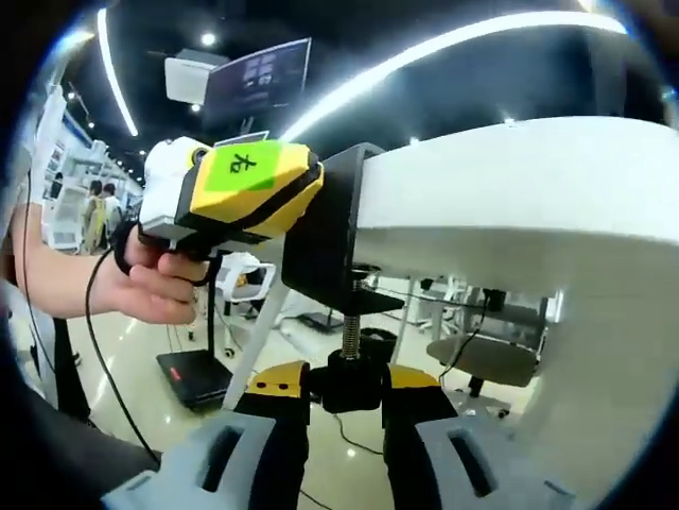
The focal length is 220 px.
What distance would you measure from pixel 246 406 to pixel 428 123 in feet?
11.50

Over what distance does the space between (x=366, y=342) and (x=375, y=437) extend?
0.63m

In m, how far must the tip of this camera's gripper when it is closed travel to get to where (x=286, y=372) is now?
0.06

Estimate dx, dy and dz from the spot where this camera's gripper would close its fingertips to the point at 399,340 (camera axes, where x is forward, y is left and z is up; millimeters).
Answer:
(1138, -289, -456)

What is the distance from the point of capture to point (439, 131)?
9.177ft

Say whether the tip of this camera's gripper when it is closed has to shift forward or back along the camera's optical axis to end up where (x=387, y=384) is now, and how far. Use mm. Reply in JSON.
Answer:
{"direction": "back", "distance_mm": 43}

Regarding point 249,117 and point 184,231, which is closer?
point 184,231

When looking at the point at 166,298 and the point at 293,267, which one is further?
the point at 166,298

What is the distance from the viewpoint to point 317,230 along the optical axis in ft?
0.26

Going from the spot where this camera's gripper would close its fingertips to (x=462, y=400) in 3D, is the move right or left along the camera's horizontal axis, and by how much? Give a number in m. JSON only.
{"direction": "right", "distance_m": 0.565}

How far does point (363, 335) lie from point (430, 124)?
2973mm

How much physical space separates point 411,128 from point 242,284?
312.2 centimetres

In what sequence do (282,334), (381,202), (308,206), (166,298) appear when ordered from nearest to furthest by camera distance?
1. (381,202)
2. (308,206)
3. (166,298)
4. (282,334)

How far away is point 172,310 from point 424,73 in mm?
2895

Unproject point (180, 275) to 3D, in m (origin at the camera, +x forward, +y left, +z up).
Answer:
(0.129, 0.123, -0.014)

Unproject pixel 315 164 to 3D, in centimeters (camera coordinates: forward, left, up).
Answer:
(7.2, 1.2, 3.1)

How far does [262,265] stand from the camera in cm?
137.7

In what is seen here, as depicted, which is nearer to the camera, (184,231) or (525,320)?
(184,231)

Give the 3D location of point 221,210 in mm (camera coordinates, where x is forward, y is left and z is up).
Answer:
(72, 48, 17)

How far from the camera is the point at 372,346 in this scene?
1.29 meters

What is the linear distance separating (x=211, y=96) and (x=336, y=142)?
10.891ft

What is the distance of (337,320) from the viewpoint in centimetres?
226.0

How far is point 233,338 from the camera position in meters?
1.35

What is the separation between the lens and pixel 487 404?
80.2cm

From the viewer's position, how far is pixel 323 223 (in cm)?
7.7

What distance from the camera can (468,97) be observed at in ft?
6.38

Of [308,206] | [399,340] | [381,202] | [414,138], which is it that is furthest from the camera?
[414,138]
